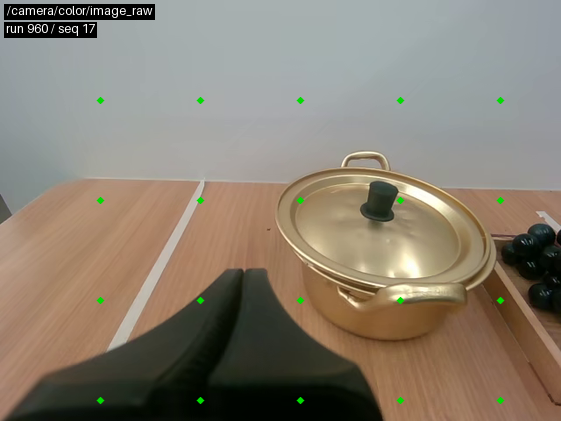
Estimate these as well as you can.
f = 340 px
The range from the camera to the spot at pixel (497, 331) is 27.5 centimetres.
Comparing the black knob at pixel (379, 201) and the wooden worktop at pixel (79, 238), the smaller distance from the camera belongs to the black knob.
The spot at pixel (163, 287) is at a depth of 31.7 centimetres.
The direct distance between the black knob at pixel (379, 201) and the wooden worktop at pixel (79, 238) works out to 33.1 centimetres.
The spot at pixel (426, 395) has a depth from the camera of 23.0 centimetres.
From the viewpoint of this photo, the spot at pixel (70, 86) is 43.4 centimetres away.
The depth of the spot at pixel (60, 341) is 26.4 centimetres.
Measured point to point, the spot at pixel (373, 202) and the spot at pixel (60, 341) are 27.0 centimetres apart.
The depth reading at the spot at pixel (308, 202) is 30.5 centimetres.
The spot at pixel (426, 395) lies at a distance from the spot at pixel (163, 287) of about 23.3 centimetres.
